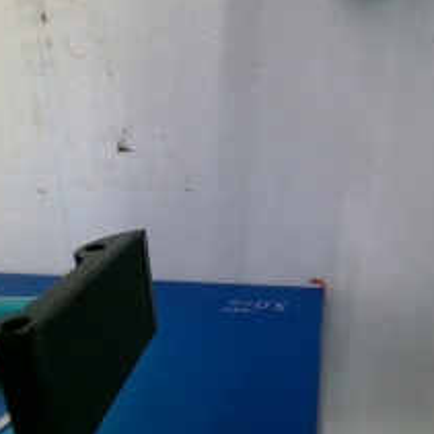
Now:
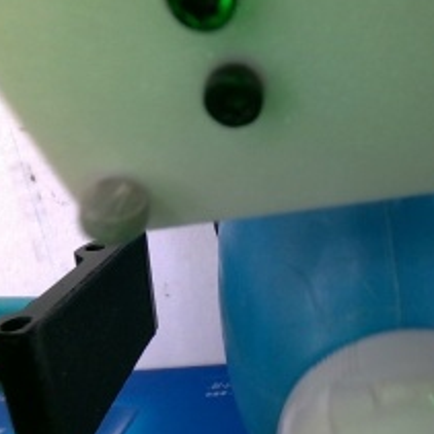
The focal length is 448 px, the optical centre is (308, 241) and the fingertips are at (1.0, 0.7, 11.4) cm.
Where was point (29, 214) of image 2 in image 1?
[33, 65]
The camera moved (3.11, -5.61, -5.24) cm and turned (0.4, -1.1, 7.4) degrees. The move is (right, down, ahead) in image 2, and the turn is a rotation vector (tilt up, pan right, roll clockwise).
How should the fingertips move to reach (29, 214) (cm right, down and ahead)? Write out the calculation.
Same point in image 1: (33, 65)
Lens distortion: small
Without the rotation = (33, 65) rotated by (-0.4, 1.1, -7.4) degrees = (26, 106)
Disparity in y = 106 − 214 = -108 px
Pixels from centre = 106 − 241 = -135 px
Depth = (focal length × move down − pixels from centre × move ahead) ÷ disparity = (448 × (-5.61) − (-135) × (-5.24)) ÷ (-108) = (-2513.28 − 707.4) ÷ (-108) = -3220.68 ÷ (-108) = 29.8 cm
Right of the camera = (x − centre x) × depth ÷ focal length = (29 − 308) × 29.8 ÷ 448 = -18.6 cm
Down from the camera = (y − centre y) × depth ÷ focal length = (214 − 241) × 29.8 ÷ 448 = -1.8 cm
From the fingertips = (right, down, depth) − fingertips = (-18.6, -1.8, 29.8) − (1.0, 0.7, 11.4) = (-19.6, -2.5, 18.4) cm
Between the fingers? no
